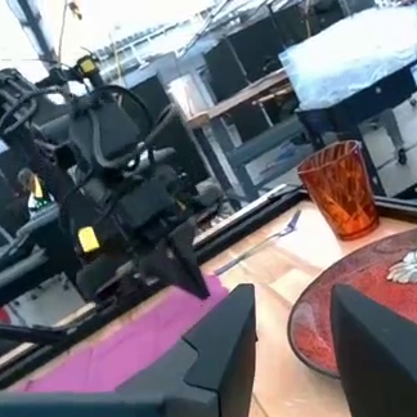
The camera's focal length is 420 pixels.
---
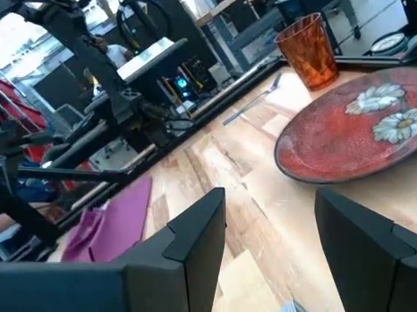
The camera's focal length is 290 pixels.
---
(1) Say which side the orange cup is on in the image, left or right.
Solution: right
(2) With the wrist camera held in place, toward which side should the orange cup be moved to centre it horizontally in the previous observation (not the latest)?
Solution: left
